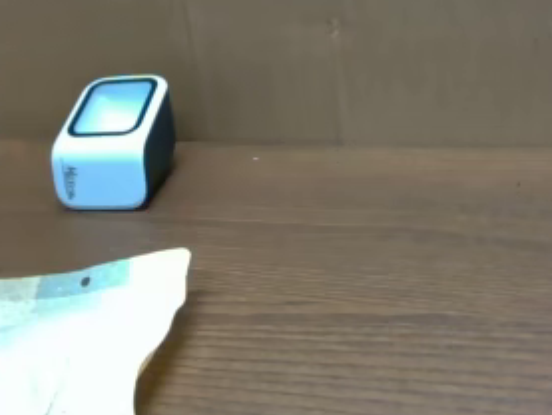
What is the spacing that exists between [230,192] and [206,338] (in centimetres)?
20.0

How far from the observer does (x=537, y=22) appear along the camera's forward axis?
1.787 ft

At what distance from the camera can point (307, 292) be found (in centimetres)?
43.9

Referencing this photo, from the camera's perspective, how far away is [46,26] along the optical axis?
710mm

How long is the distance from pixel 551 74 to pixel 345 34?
7.24 inches

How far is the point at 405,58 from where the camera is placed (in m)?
0.595

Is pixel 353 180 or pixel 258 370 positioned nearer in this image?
pixel 258 370

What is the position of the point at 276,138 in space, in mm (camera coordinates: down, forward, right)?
(-73, 682, 0)

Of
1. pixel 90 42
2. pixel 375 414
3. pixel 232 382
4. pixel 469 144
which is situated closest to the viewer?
pixel 375 414

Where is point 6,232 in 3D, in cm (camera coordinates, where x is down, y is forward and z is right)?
(2.2, 56.6, -23.8)

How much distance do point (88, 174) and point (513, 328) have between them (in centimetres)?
36.5

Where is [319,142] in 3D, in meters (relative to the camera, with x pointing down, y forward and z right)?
(-0.067, 0.665, 0.044)

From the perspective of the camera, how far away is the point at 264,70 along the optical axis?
25.41 inches

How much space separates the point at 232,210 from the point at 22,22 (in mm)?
370

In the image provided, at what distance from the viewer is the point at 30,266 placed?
1.667 feet

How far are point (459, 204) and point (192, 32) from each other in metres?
0.319

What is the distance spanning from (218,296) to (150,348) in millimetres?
88

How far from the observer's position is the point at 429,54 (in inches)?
23.06

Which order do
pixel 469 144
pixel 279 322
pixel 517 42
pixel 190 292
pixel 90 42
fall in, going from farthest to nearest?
1. pixel 90 42
2. pixel 469 144
3. pixel 517 42
4. pixel 190 292
5. pixel 279 322

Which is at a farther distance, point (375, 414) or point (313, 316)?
point (313, 316)

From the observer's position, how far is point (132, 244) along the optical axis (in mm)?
523

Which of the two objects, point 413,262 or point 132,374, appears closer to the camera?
point 132,374

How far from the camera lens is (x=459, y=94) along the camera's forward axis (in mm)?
595
